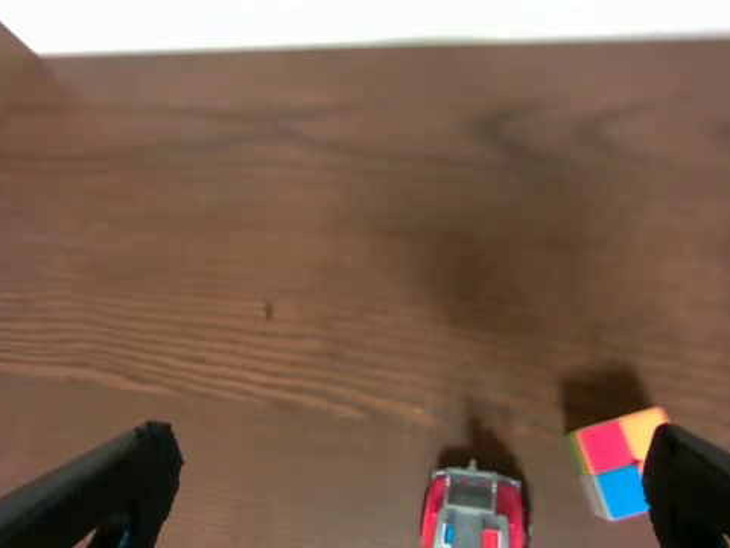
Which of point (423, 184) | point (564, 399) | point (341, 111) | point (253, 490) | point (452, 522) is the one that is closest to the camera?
point (452, 522)

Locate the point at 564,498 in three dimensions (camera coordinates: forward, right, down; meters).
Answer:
(0.306, 0.128, 0.144)

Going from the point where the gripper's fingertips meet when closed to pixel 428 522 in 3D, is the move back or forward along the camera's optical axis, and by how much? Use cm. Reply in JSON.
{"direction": "forward", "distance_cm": 18.6}

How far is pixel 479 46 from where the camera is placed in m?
0.454

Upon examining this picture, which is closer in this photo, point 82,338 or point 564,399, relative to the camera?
point 564,399

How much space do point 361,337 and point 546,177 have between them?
0.643ft

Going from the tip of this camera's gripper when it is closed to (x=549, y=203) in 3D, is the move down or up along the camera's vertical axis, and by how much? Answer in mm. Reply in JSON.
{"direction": "up", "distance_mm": 90}

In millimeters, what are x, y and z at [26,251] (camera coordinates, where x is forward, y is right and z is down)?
(491, -319, -21)

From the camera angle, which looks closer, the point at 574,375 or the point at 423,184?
the point at 574,375

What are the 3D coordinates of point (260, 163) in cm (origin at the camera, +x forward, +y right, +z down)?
(46.3, -9.5, -10.1)

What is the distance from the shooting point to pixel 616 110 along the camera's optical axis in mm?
396

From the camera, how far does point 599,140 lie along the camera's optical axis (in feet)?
1.279

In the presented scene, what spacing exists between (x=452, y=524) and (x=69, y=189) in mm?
473

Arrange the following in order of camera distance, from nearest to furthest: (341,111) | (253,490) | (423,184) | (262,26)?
(253,490) < (423,184) < (341,111) < (262,26)

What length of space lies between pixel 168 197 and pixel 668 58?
1.518 ft

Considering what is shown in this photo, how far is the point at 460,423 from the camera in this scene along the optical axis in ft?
1.109

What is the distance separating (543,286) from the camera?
0.358 metres

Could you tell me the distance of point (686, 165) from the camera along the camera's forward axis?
1.196ft

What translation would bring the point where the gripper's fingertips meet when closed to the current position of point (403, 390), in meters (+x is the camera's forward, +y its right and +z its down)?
(0.261, 0.022, 0.050)

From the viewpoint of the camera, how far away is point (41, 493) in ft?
0.226

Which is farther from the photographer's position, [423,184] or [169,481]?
[423,184]

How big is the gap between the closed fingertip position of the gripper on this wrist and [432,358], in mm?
269

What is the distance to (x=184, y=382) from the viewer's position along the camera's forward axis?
0.400m

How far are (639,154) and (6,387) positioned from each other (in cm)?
55.9

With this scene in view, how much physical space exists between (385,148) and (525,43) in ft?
0.540

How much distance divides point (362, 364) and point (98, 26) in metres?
0.466

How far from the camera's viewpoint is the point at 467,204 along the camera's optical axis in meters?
0.397
